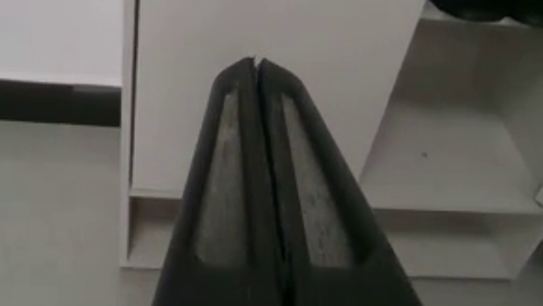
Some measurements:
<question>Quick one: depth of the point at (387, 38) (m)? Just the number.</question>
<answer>0.512</answer>
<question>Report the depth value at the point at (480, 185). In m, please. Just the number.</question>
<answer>0.720</answer>
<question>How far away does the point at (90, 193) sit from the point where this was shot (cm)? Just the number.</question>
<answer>74.7</answer>
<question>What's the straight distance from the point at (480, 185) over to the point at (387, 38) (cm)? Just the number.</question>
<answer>28.2</answer>
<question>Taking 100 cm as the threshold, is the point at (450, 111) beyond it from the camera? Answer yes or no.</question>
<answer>No</answer>
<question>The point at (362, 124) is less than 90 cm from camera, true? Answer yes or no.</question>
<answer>Yes</answer>
